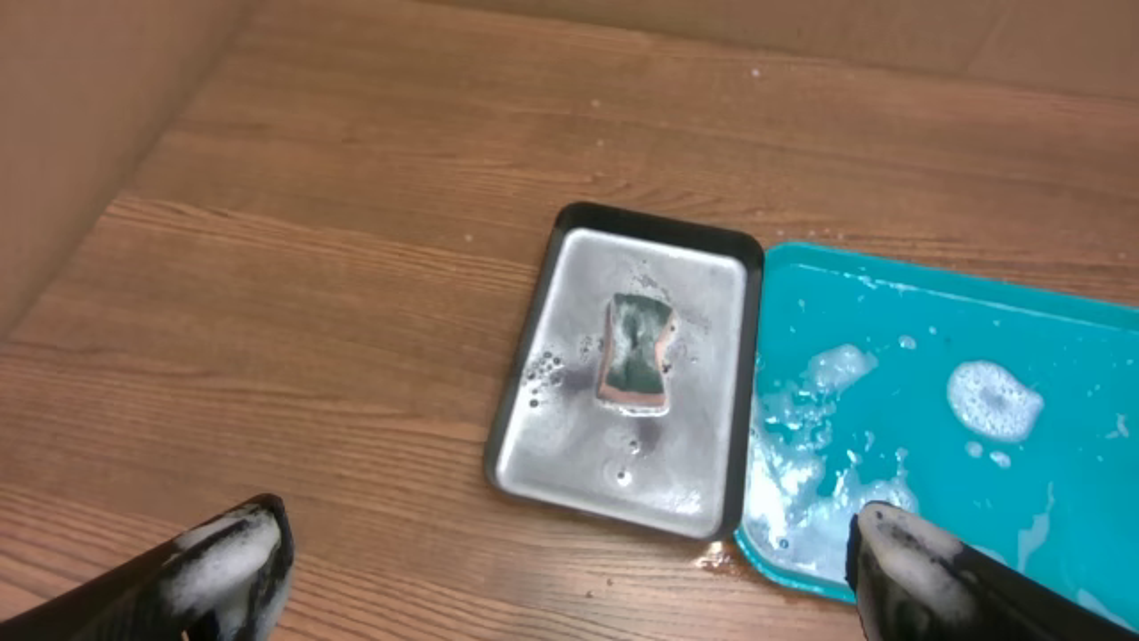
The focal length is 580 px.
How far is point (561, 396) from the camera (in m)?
0.472
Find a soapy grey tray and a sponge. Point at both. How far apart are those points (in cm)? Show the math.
Soapy grey tray: pixel (646, 469), depth ≈ 44.1 cm
Sponge: pixel (643, 321), depth ≈ 47.9 cm
Offset in the image plane ≈ 11.3 cm
Depth offset = 47.9 - 44.1 = 3.8 cm
Distance = sqrt(offset in the image plane^2 + depth offset^2) = sqrt(11.3^2 + 3.8^2) = 11.9 cm
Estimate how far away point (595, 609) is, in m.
0.405
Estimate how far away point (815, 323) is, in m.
0.514
